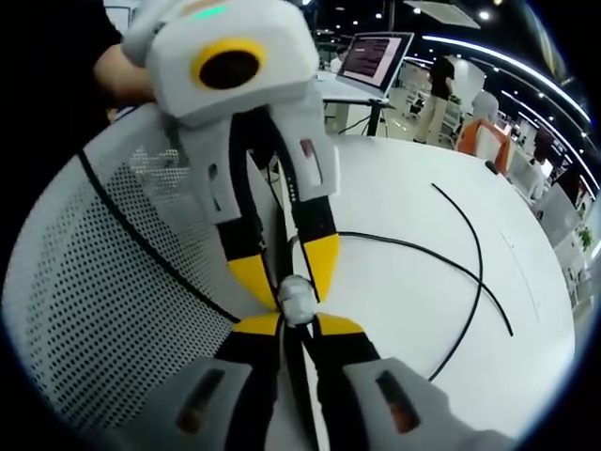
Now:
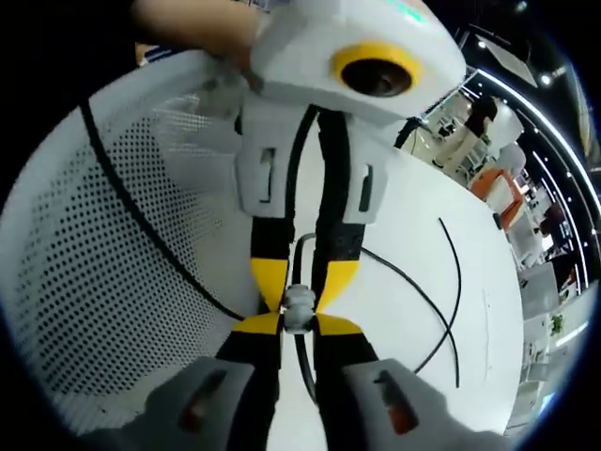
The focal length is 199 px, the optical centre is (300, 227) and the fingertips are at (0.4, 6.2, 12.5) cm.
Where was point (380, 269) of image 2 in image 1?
[388, 247]
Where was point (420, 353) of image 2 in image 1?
[460, 315]
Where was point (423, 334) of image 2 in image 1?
[455, 294]
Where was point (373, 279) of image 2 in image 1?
[384, 259]
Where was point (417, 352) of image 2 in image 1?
[456, 314]
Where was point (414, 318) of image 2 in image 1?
[440, 282]
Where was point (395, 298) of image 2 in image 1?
[414, 269]
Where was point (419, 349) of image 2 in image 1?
[457, 310]
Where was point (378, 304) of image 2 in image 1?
[397, 281]
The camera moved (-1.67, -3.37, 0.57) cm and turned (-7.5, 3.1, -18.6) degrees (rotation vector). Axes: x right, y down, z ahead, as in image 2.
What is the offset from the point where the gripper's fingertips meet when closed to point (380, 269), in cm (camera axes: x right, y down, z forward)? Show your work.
In image 1: (388, 247)
Lens distortion: small
Without the rotation = (388, 247) rotated by (7.5, -3.1, 18.6) degrees = (368, 246)
Disparity in y = 246 - 269 = -23 px
Pixels from centre = 246 - 227 = 19 px
Depth = (focal length * move down - pixels from centre * move ahead) / disparity = (199 * (-3.37) - 19 * 0.57) / (-23) = (-670.63 - 10.83) / (-23) = -681.46 / (-23) = 29.6 cm
Right of the camera: about 12.9 cm
Down from the camera: about 6.7 cm
Offset = (right, down, depth) - fingertips = (12.9, 6.7, 29.6) - (0.4, 6.2, 12.5) = (12.5, 0.5, 17.1) cm
Between the fingers? no
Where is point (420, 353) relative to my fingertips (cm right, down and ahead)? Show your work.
In image 1: (460, 315)
Lens distortion: noticeable, but triangulation still works here
Without the rotation = (460, 315) rotated by (7.5, -3.1, 18.6) degrees = (406, 323)
Disparity in y = 323 - 353 = -30 px
Pixels from centre = 323 - 227 = 96 px
Depth = (focal length * move down - pixels from centre * move ahead) / disparity = (199 * (-3.37) - 96 * 0.57) / (-30) = (-670.63 - 54.72) / (-30) = -725.35 / (-30) = 24.2 cm
Right of the camera: about 20.4 cm
Down from the camera: about 21.5 cm
Offset = (right, down, depth) - fingertips = (20.4, 21.5, 24.2) - (0.4, 6.2, 12.5) = (20.0, 15.3, 11.7) cm
Between the fingers? no
